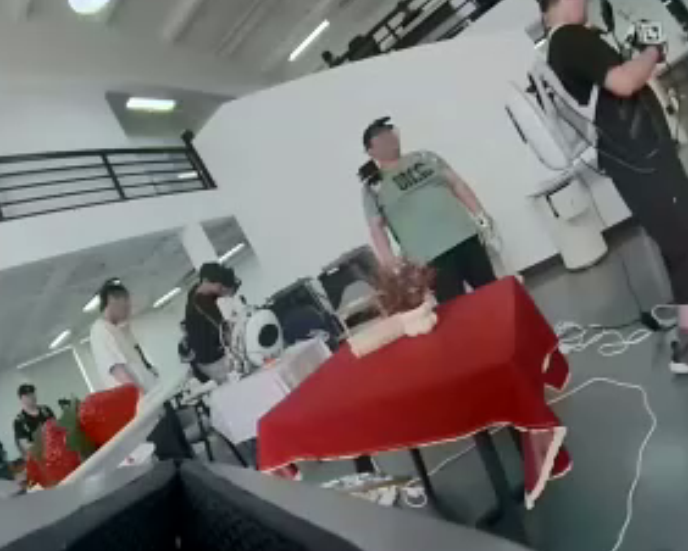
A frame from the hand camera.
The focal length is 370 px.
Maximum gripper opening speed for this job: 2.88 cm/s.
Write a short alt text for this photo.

A tilted view of a bright indoor workspace with several people standing around cloth-covered tables and equipment.

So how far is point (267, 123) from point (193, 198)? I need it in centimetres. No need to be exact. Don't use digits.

One hundred twenty-nine centimetres

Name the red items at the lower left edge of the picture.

strawberries

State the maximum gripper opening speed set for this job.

The maximum gripper opening speed is 2.88 cm/s.

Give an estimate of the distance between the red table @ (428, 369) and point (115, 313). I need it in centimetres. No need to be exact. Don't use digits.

One hundred ninety-eight centimetres

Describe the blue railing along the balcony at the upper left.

The railing along the balcony is black, not blue.

